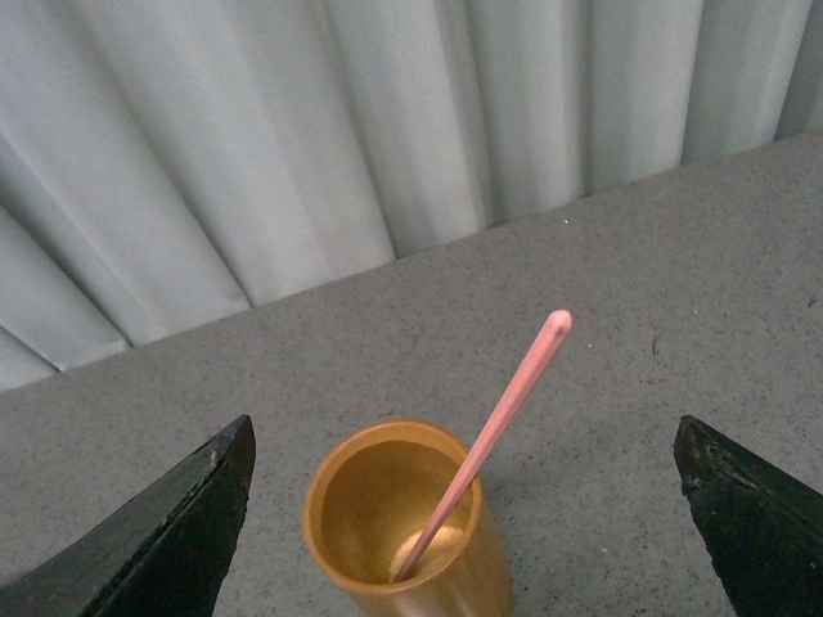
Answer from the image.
| tool-frame planar fingertip move to the cup | left 3 cm, then down 15 cm |
| the cup offset from the gripper tips along pointing direction | 12 cm |
